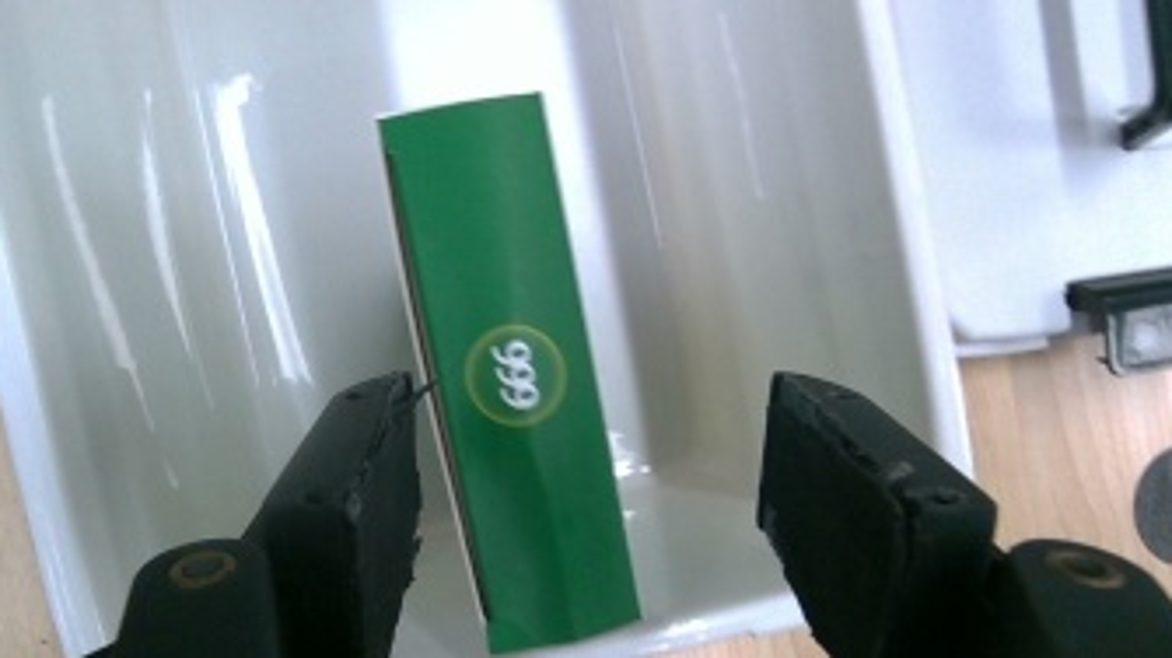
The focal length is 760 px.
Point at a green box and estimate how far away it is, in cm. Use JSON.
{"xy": [484, 225], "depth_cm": 12.3}
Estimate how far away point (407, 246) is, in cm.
12.3
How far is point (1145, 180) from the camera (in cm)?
26.6
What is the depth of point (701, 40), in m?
0.22
